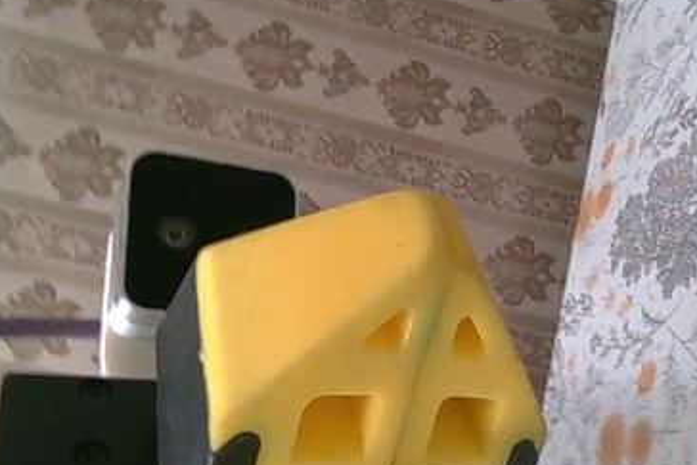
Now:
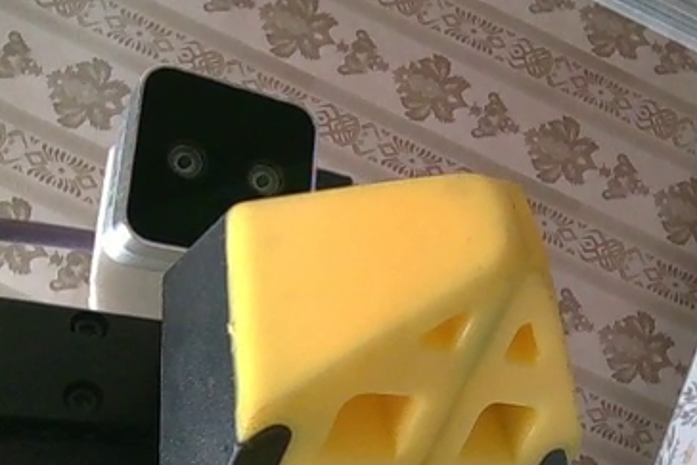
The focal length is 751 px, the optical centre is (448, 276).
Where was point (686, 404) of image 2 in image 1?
[566, 316]
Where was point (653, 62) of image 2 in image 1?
out of view
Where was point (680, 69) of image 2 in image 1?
out of view
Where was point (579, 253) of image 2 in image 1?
[450, 191]
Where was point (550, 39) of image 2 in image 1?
out of view
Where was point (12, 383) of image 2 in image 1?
moved
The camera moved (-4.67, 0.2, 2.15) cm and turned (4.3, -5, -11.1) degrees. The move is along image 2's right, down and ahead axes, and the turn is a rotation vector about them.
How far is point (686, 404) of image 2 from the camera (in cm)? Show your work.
In image 1: (566, 316)
Lens distortion: small
Without the rotation = (566, 316) rotated by (-4.3, 5, 11.1) degrees = (619, 403)
Disparity in x = 619 - 686 = -67 px
Pixels from centre = 619 - 448 = 171 px
Depth = (focal length · move right - pixels from centre · move ahead) / disparity = (751 · (-4.67) - 171 · 2.15) / (-67) = (-3507.17 - 367.65) / (-67) = -3874.82 / (-67) = 57.8 cm
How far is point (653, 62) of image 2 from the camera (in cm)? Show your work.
In image 1: out of view, so can't triangulate
Estimated depth ≈ 73.1 cm
